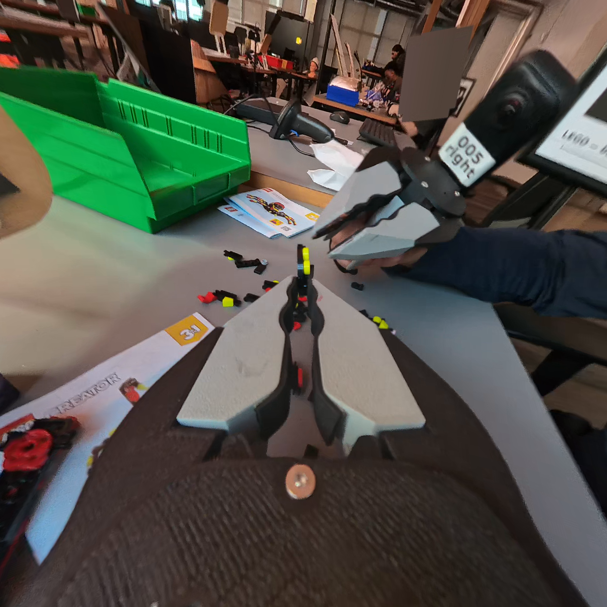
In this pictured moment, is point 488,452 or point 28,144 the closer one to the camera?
point 488,452

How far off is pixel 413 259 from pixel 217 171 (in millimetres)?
278

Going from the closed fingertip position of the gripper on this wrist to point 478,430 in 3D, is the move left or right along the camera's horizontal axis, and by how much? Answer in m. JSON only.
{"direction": "right", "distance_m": 0.043}

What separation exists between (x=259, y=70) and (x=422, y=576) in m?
4.532

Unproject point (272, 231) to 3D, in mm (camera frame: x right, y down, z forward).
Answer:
(-44, -101, 358)

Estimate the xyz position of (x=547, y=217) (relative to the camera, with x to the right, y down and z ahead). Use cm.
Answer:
(54.5, -19.2, 57.0)

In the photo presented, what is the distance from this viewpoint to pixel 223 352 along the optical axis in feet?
0.278

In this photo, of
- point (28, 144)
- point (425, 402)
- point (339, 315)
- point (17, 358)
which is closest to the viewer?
point (425, 402)

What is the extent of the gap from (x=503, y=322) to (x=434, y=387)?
43.4 cm

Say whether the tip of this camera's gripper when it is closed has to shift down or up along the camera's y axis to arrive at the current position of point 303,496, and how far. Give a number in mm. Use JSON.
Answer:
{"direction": "down", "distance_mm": 53}

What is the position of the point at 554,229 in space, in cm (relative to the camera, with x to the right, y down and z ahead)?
(296.4, -88.1, 301.3)

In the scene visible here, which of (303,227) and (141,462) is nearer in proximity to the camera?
(141,462)

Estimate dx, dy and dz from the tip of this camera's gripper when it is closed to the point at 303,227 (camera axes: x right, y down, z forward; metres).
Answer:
(0.000, -0.101, 0.234)

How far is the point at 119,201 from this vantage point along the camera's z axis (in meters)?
0.277

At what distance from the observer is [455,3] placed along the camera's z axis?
4.980 m

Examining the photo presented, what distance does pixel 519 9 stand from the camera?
4589mm

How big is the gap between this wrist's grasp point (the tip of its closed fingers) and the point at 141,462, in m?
0.114

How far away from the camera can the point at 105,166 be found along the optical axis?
0.251 meters

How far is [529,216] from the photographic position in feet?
3.570

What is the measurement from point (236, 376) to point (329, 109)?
9.371 feet

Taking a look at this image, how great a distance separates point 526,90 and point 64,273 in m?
0.372

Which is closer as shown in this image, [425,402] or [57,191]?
[425,402]

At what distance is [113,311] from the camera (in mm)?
209

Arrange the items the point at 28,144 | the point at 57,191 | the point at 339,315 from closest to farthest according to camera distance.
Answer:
1. the point at 339,315
2. the point at 28,144
3. the point at 57,191

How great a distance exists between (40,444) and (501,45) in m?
8.005

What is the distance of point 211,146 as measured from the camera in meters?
0.407

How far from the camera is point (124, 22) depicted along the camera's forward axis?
531 mm
